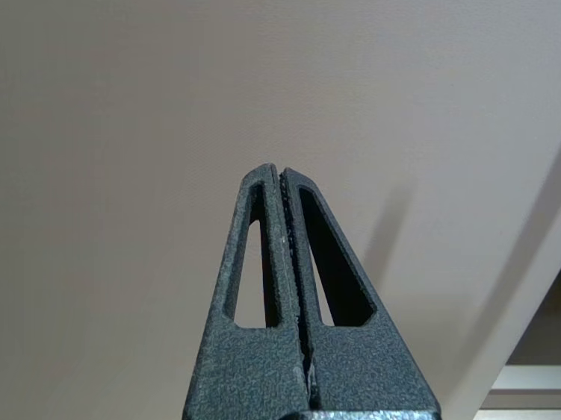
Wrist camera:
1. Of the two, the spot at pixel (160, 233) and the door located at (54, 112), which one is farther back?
spot at pixel (160, 233)
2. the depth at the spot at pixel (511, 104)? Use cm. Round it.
46
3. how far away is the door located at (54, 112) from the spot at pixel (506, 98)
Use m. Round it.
0.41
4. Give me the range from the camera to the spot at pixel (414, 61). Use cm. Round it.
43
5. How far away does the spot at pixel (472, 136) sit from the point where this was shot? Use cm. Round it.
48
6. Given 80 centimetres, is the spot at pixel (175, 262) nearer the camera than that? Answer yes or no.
yes
